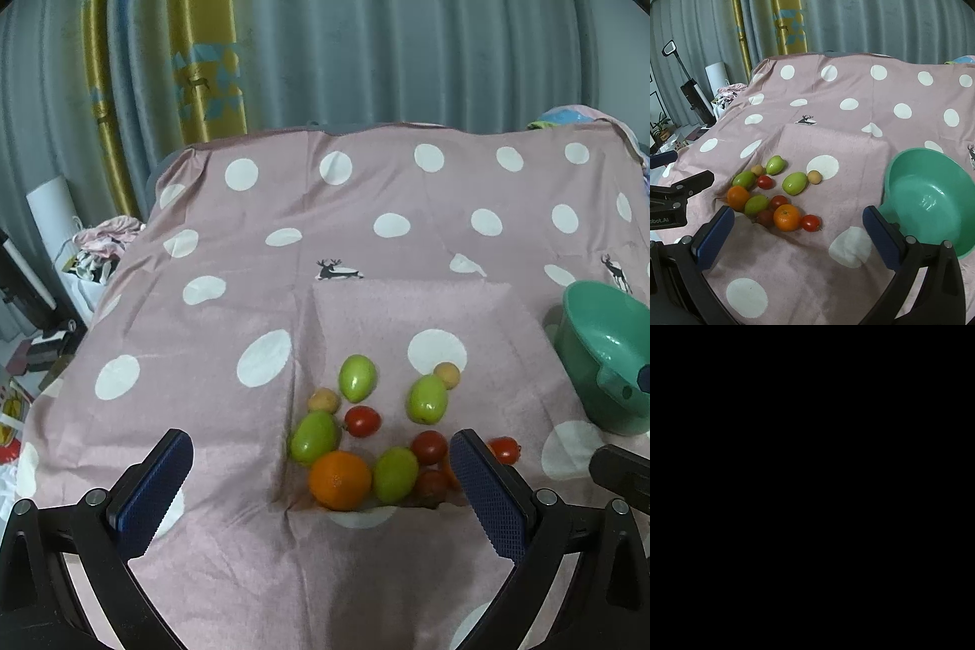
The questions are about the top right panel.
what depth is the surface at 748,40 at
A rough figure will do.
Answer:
75 cm.
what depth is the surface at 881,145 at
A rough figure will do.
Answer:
32 cm.
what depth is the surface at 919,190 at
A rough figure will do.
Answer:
25 cm.
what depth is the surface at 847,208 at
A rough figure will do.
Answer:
24 cm.
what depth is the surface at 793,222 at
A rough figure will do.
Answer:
21 cm.
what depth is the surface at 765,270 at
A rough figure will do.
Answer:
17 cm.
